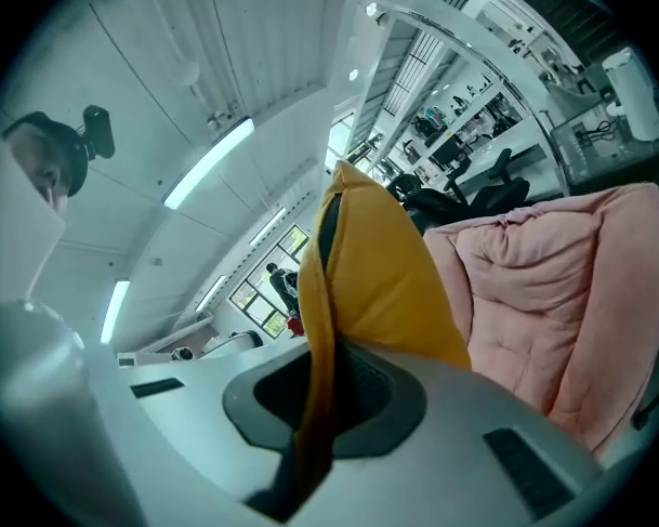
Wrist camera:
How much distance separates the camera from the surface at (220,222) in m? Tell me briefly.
2.6 m, roughly.

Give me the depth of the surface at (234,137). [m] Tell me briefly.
Close to 1.2 m.

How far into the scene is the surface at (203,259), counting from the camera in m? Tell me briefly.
That's 2.9 m.

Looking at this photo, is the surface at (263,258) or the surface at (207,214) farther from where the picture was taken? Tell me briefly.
It would be the surface at (263,258).

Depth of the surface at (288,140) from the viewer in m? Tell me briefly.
The surface at (288,140) sits about 2.4 m away.

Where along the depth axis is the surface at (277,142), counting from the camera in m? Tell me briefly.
The surface at (277,142) sits about 2.3 m away.

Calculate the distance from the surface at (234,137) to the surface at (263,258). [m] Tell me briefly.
About 4.0 m apart.

